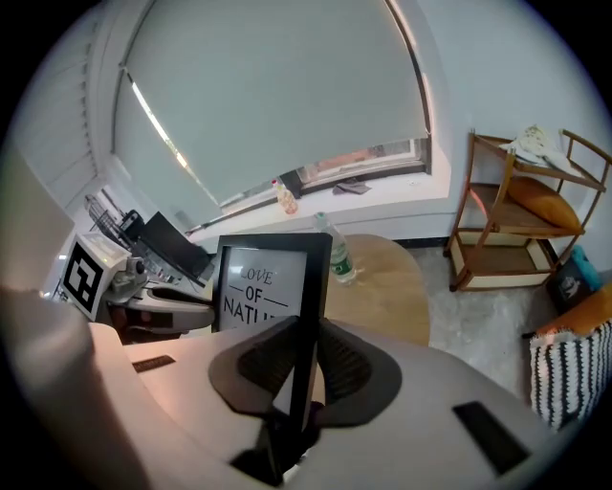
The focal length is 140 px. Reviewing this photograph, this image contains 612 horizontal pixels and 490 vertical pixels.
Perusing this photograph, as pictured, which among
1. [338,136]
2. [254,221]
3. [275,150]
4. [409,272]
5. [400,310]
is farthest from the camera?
[254,221]

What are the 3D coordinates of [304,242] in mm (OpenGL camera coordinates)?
(-2, 2, -120)

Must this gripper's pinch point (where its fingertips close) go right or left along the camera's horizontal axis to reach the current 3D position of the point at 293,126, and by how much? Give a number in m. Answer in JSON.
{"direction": "left", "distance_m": 0.076}

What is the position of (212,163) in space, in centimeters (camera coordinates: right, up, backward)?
(-86.1, 74.8, -109.7)

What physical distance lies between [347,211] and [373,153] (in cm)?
56.7

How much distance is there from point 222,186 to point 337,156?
114.5cm

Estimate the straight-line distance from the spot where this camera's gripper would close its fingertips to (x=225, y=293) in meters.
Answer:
0.11

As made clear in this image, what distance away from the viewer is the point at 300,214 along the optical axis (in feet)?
3.28

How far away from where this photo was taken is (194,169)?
1203 millimetres

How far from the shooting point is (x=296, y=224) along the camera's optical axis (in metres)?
1.02

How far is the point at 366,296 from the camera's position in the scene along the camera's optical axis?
1.271 ft

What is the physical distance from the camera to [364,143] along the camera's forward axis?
2.346 ft

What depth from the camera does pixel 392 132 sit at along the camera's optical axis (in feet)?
2.02

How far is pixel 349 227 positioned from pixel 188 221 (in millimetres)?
2706

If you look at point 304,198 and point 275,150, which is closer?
point 275,150

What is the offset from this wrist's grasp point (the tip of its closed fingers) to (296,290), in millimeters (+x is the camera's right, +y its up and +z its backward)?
(-1, 16, -7)

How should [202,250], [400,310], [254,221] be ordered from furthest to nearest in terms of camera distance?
[202,250] → [254,221] → [400,310]

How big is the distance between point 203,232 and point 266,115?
2200 mm

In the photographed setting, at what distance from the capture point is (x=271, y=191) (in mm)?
1460

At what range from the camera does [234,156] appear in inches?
39.51

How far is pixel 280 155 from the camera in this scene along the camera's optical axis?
36.33 inches

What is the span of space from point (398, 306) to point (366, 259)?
0.603 feet

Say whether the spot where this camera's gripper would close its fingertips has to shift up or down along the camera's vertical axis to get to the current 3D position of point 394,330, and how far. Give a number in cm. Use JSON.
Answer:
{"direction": "down", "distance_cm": 15.7}

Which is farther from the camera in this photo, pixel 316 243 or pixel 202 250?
pixel 202 250

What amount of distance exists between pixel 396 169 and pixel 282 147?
2.592 feet

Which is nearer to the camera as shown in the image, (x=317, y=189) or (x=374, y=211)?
(x=374, y=211)

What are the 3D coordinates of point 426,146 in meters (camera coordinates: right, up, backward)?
(0.747, 0.608, -0.646)
